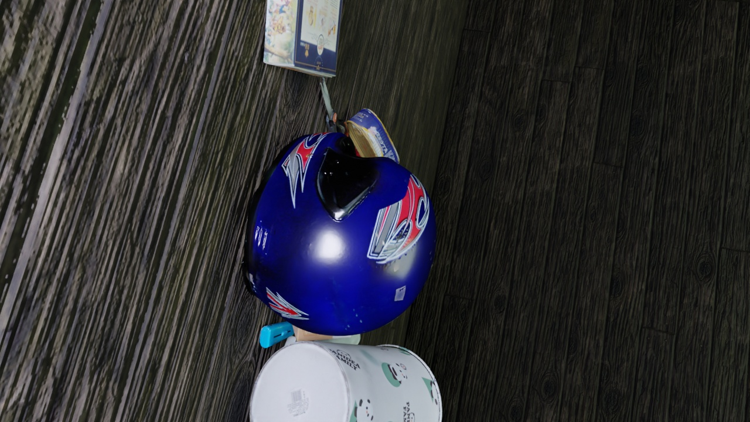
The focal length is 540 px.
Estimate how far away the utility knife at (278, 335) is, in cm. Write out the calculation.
Opposite edges: (259, 341), (292, 325)
Real size across the line of sight ~ 6.1 cm
Size in pixels = sqrt((292 - 259)**2 + (341 - 325)**2) = 37 px
Distance from the camera = focal length * real size / size in pixels = 540 * 6.1 / 37 = 89.0 cm
